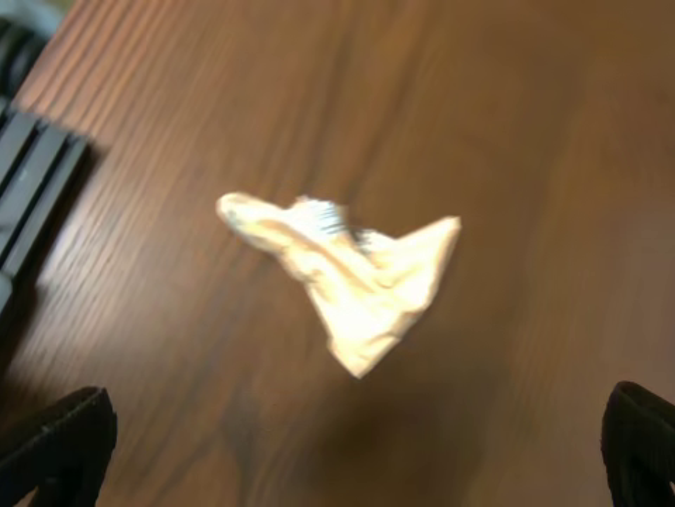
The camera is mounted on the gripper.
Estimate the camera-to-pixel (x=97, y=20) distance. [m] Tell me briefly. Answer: 0.335 metres or so.
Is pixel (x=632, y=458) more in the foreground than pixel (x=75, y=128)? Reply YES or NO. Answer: YES
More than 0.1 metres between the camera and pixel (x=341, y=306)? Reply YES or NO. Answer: YES
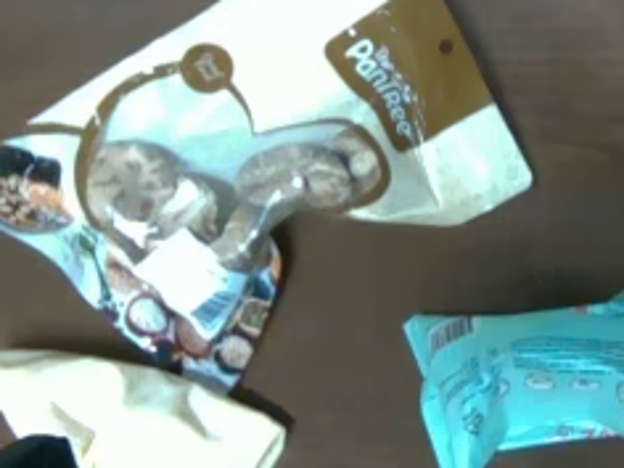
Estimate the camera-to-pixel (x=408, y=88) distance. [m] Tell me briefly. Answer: 0.415 metres or so.
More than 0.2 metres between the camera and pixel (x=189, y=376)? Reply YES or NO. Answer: YES
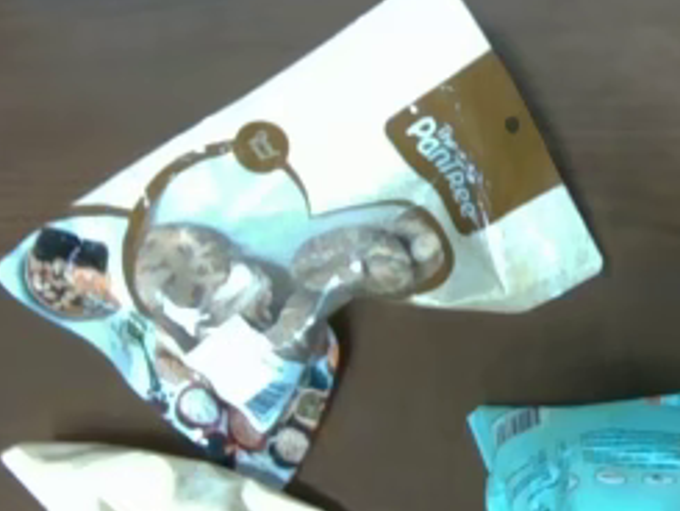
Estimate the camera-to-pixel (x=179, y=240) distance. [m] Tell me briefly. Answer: 0.419 metres or so.
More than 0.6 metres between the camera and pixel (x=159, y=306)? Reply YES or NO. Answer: NO
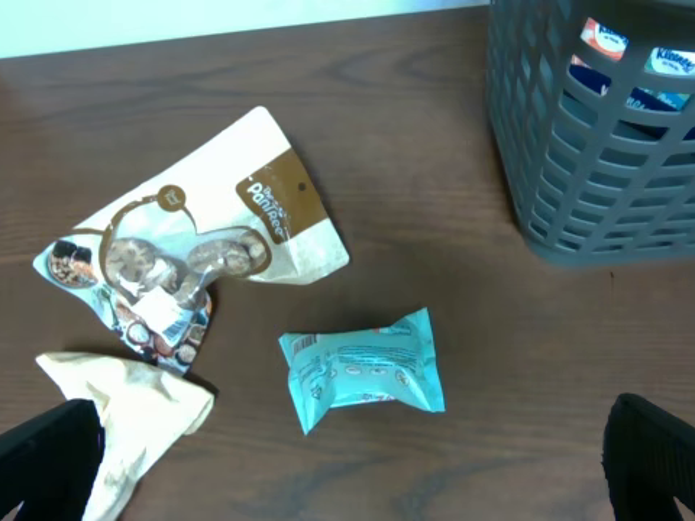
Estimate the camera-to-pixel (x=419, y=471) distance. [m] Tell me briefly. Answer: 0.348 metres or so.
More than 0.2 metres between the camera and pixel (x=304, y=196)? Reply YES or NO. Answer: YES
